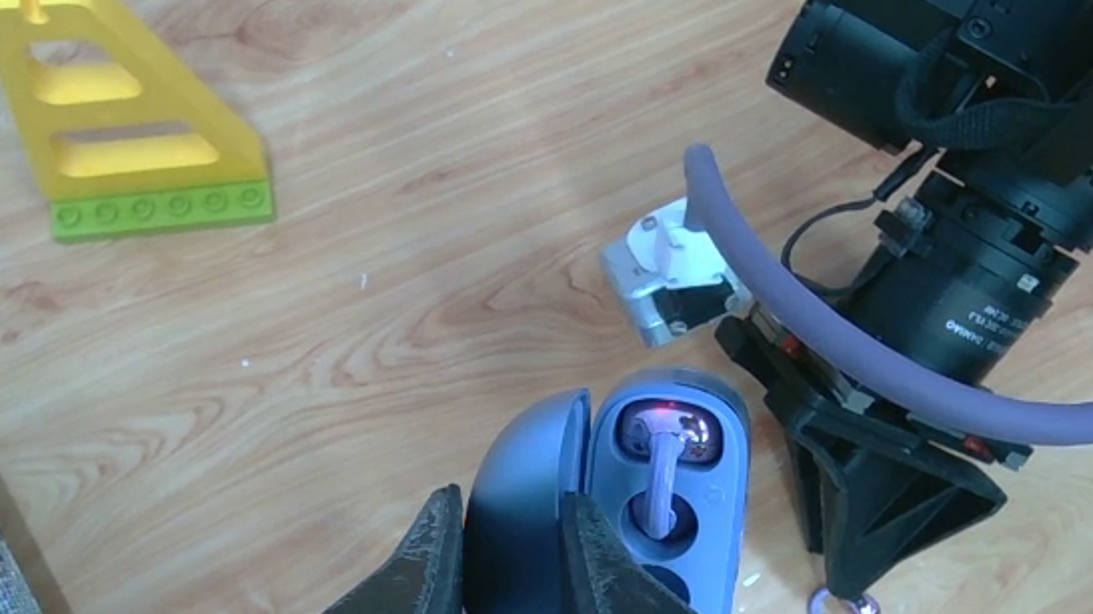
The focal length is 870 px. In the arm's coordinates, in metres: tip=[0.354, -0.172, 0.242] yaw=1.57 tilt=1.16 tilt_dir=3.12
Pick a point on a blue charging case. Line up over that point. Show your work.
Blue charging case: at (553, 457)
Going straight down, the gripper lands at: (516, 511)
Offset right in the picture ≈ 0.004 m
Offset up in the picture ≈ 0.005 m
Picture right, in the arm's axes = (cos(yaw), sin(yaw)) = (cos(1.57), sin(1.57)) = (0.001, 1.000)
Picture up, in the arm's axes = (-sin(yaw), cos(yaw)) = (-1.000, 0.001)
Move = offset right × picture right + offset up × picture up = 0.004 × (0.001, 1.000) + 0.005 × (-1.000, 0.001) = (-0.005, 0.004) m
Target = tip + move = (0.354, -0.172) + (-0.005, 0.004) = (0.349, -0.168) m
Length of the move = √((-0.005)² + 0.004²) = 0.006 m
Already lined up (within 0.02 m)? 0.006 < 0.02, so yes
